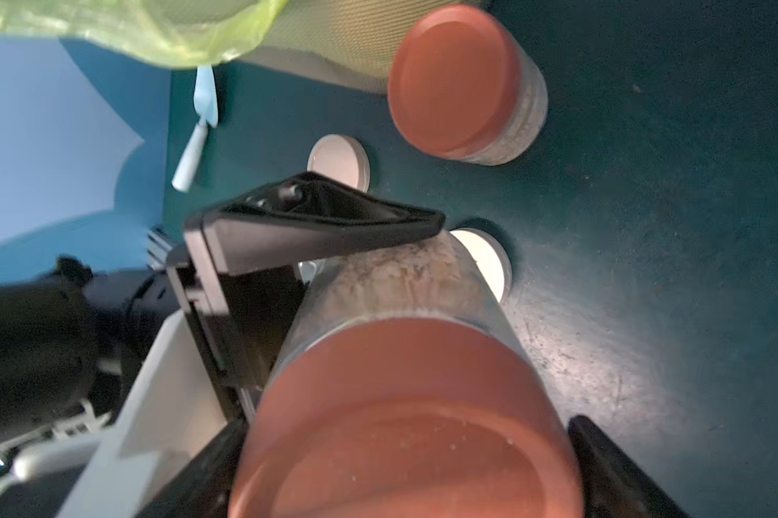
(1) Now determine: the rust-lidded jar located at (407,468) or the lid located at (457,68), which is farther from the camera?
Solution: lid
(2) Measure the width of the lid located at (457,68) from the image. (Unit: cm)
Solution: 8
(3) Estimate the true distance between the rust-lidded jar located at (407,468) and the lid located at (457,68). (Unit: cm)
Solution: 20
